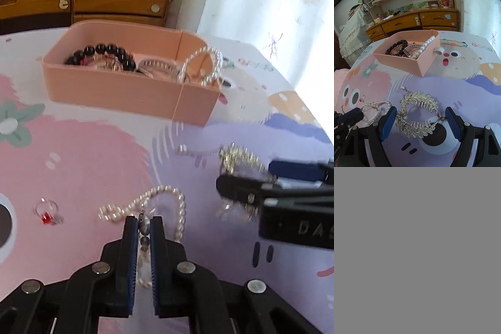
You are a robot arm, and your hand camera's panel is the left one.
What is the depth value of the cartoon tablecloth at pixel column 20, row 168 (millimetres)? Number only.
167

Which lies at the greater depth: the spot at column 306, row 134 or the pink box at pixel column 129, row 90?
spot at column 306, row 134

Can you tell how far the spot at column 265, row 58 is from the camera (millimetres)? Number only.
413

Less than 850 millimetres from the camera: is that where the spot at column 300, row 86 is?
yes

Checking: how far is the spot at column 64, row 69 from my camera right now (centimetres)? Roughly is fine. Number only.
18

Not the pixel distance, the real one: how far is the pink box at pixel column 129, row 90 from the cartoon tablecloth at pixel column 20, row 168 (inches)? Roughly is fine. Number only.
5

